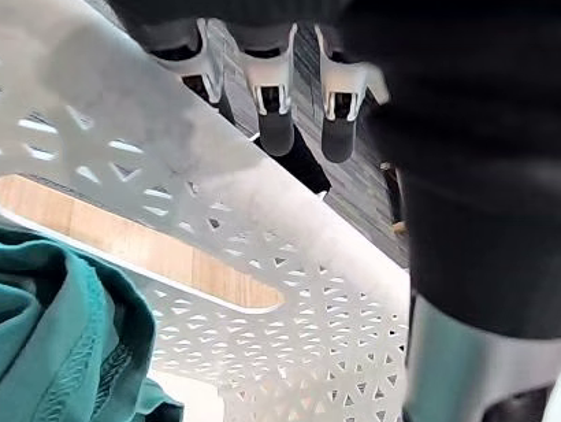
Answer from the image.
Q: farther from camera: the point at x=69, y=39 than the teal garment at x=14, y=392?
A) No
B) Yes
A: A
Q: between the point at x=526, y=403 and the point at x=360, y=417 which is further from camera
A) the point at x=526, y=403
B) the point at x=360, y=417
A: B
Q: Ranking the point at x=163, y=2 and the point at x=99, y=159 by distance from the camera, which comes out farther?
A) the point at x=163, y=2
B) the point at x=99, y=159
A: B
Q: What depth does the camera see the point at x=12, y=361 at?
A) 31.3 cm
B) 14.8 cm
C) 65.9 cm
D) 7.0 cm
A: B
